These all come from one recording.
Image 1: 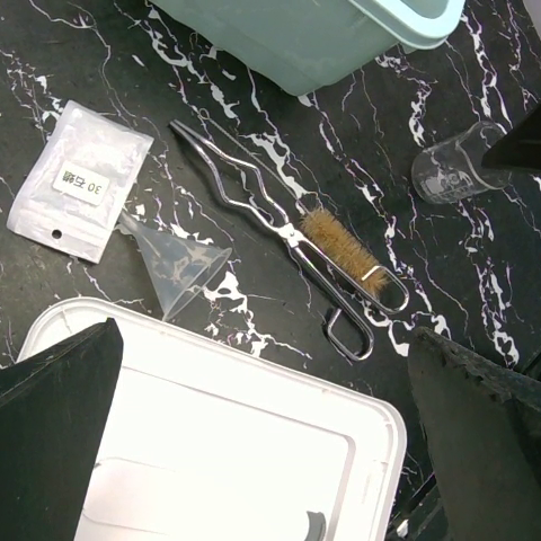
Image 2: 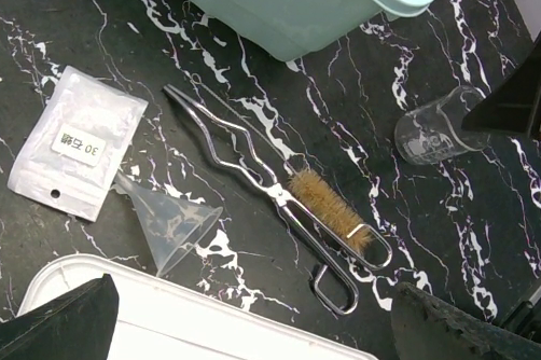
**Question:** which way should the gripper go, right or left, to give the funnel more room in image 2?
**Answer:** Right

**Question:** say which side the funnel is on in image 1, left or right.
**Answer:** Left

